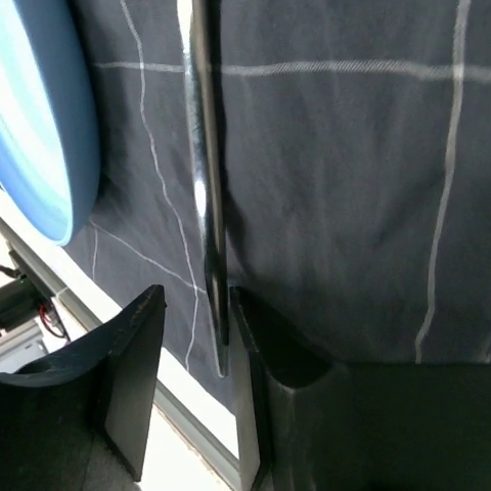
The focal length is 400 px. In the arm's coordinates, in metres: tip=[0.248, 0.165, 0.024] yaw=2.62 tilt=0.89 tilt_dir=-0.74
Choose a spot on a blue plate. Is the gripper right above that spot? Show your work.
Blue plate: pixel (9, 55)
Spot straight below the gripper: (209, 285)
Offset right in the picture ≈ -0.163 m
Offset up in the picture ≈ 0.051 m
Picture right, in the arm's axes = (cos(yaw), sin(yaw)) = (cos(2.62), sin(2.62)) = (-0.867, 0.498)
Picture up, in the arm's axes = (-sin(yaw), cos(yaw)) = (-0.498, -0.867)
Move = offset right × picture right + offset up × picture up = -0.163 × (-0.867, 0.498) + 0.051 × (-0.498, -0.867) = (0.116, -0.125) m
Target = tip + move = (0.248, 0.165) + (0.116, -0.125) = (0.364, 0.040) m
Length of the move = √(0.116² + (-0.125)²) = 0.171 m
Lined up (within 0.02 m)? 0.171 ≥ 0.02, so no
